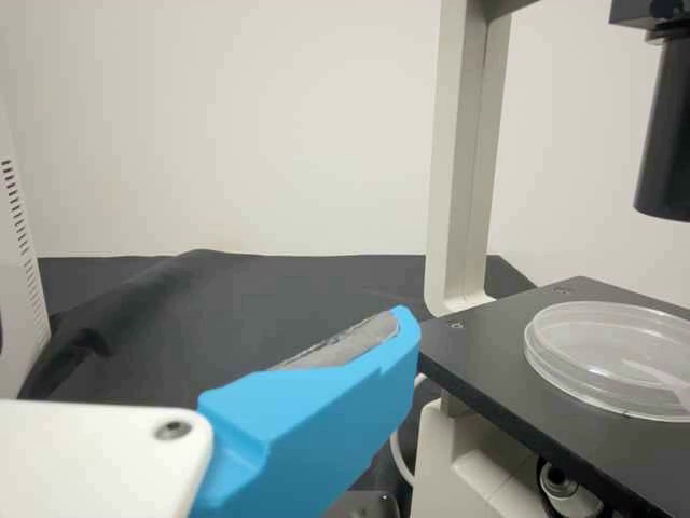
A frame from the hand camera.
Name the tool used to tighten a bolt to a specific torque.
A torque wrench.
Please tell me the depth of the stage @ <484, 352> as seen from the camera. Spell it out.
twenty-four centimetres
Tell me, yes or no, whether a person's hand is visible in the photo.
No, none is visible.
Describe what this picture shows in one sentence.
A blue and white gripper is beside a microscope-like instrument with a clear round dish on its black platform, in front of a black cloth and a pale wall.
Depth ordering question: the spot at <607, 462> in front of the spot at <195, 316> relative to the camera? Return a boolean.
true
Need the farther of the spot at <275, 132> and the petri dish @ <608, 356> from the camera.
the spot at <275, 132>
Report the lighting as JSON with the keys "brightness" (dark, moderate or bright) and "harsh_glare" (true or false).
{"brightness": "moderate", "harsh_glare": false}
